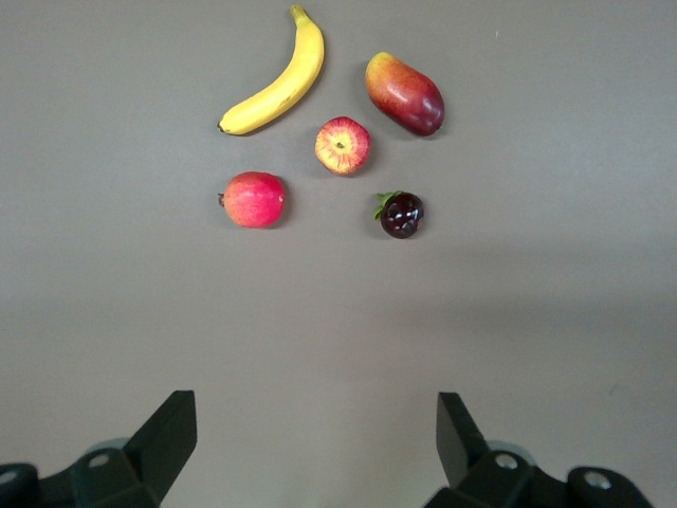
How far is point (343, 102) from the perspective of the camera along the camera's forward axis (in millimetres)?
560

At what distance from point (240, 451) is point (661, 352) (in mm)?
640

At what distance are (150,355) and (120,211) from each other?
8.71 inches

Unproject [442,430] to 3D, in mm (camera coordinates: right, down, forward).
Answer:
(36, 61, 144)

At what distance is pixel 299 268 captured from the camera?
1.947 ft

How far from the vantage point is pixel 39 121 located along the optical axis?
585 mm

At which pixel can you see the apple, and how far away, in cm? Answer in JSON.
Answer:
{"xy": [344, 144], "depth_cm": 50.3}

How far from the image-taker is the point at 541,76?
1.772ft

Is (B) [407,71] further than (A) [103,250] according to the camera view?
No

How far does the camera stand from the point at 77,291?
617 mm

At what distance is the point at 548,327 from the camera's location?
58.5 cm

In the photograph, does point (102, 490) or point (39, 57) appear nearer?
point (102, 490)

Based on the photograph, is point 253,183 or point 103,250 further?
point 103,250

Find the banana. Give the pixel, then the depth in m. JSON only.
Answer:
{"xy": [277, 86], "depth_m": 0.532}

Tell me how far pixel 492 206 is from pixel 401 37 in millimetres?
259

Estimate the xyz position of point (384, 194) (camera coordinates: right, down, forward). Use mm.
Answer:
(60, -90, 573)

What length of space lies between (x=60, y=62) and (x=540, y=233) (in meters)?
0.713

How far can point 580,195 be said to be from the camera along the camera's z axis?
55.8 centimetres

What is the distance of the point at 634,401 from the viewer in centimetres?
59.2
